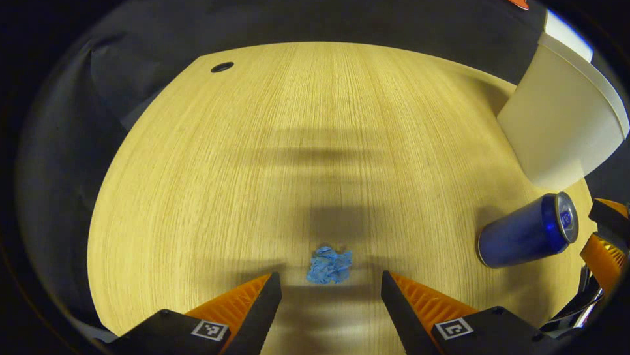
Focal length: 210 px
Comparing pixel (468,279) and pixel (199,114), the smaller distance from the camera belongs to pixel (468,279).
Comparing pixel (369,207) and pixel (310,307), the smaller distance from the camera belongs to pixel (310,307).
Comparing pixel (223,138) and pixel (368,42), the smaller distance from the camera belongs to pixel (223,138).
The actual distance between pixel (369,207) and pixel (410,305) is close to 116 mm.
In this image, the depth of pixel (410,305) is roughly 86 mm.
